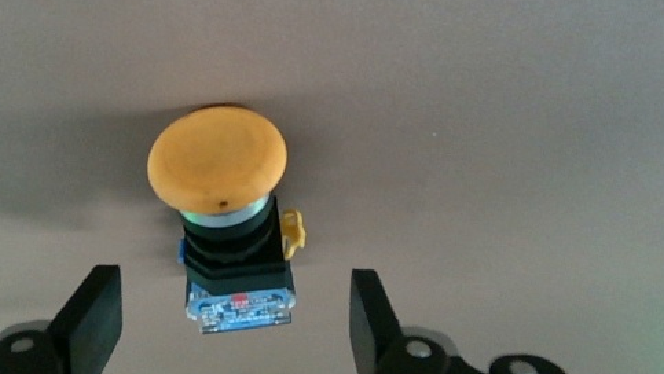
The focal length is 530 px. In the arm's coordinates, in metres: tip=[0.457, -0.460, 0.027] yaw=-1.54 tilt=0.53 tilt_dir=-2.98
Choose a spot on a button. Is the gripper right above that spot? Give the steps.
Button: pixel (220, 164)
Spot straight below the gripper: (234, 292)
Offset right in the image ≈ 0.000 m
Offset up in the image ≈ 0.049 m
Image right, in the arm's axes = (cos(yaw), sin(yaw)) = (cos(-1.54), sin(-1.54)) = (0.031, -1.000)
Image up, in the arm's axes = (-sin(yaw), cos(yaw)) = (1.000, 0.031)
Move = offset right * image right + offset up * image up = 0.000 * (0.031, -1.000) + 0.049 * (1.000, 0.031) = (0.049, 0.002) m
New position = tip + move = (0.457, -0.460) + (0.049, 0.002) = (0.506, -0.458) m
Distance to move = sqrt(0.049^2 + 0.002^2) = 0.049 m
Lined up (within 0.02 m)? 0.049 >= 0.02, so no
